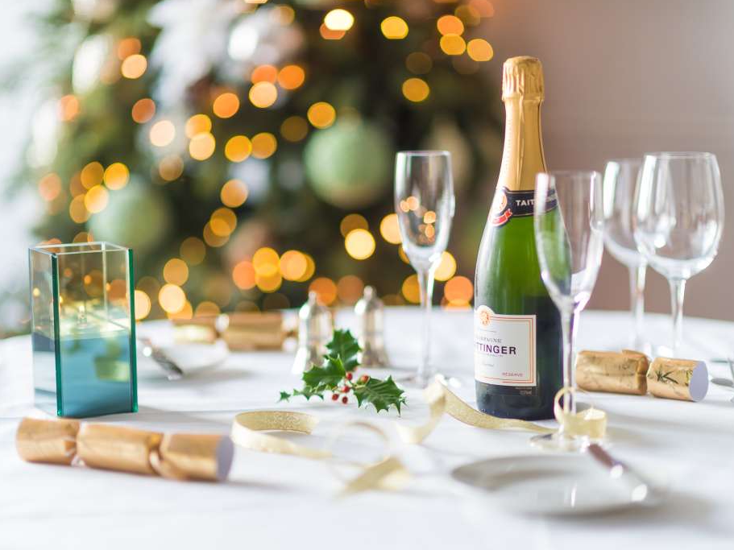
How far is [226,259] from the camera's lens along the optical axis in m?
2.35

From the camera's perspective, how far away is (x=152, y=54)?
7.39ft

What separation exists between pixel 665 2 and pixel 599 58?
0.26 metres

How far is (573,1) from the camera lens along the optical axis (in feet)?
9.64

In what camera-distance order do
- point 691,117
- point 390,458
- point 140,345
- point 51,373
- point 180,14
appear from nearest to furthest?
1. point 390,458
2. point 51,373
3. point 140,345
4. point 180,14
5. point 691,117

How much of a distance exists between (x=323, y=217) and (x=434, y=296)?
0.49 meters

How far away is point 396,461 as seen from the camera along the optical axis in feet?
2.31

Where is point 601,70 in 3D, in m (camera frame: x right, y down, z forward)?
(0.79, -0.69, 2.94)

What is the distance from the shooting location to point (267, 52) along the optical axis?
2092 millimetres

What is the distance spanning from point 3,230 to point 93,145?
0.83 metres

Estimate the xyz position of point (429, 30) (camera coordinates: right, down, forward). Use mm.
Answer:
(164, -648, 2303)

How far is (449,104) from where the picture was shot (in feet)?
7.45

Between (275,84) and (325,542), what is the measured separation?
5.84 feet

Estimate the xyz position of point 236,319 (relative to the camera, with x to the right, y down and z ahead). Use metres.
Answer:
(-0.19, 0.07, 1.29)

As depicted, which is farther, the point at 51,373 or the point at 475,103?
the point at 475,103

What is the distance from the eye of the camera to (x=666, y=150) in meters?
2.88

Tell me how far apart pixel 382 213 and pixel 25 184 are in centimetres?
101

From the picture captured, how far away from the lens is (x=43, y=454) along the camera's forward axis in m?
0.77

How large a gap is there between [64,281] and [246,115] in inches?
55.1

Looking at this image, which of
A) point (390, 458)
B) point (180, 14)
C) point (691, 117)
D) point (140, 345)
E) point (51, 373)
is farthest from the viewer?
point (691, 117)

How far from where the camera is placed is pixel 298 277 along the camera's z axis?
2353 millimetres

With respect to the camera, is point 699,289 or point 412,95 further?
point 699,289

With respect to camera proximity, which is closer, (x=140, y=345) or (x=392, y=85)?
(x=140, y=345)
